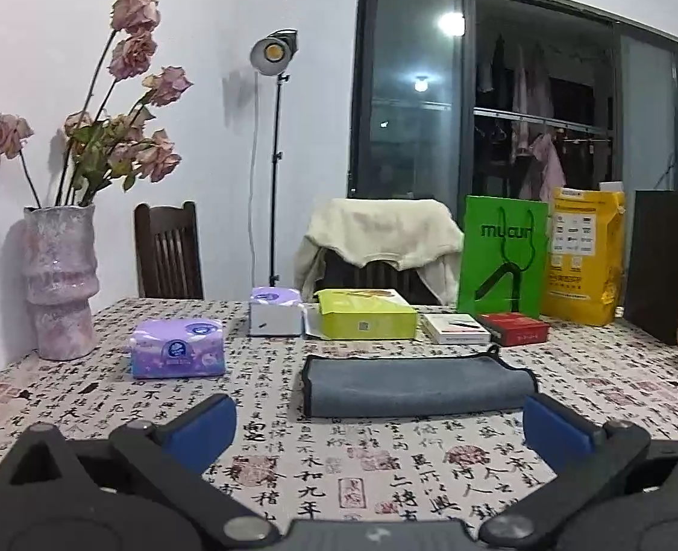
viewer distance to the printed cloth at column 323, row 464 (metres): 0.41
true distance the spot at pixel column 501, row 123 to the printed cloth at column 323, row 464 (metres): 3.39
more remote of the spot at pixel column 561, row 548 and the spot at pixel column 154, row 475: spot at pixel column 154, row 475
